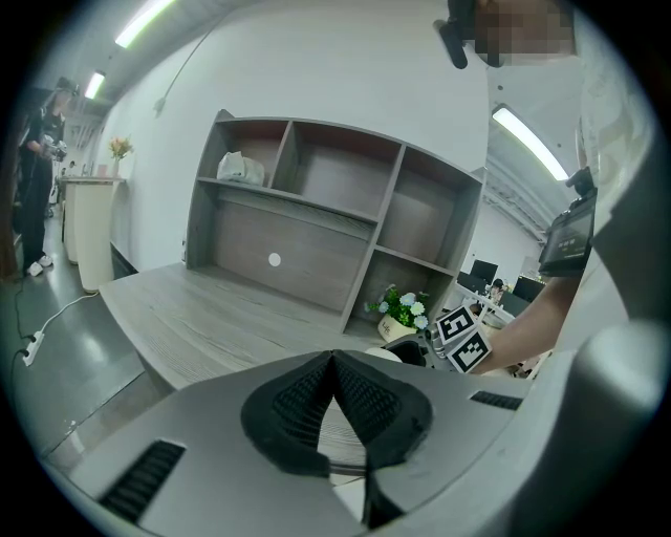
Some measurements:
camera-to-pixel (446, 143) distance:
419 millimeters
more distant of pixel (230, 341) / pixel (206, 257):
Pixel (206, 257)
distance from camera to pixel (383, 300):
512 millimeters
depth to pixel (401, 282):
548 millimeters
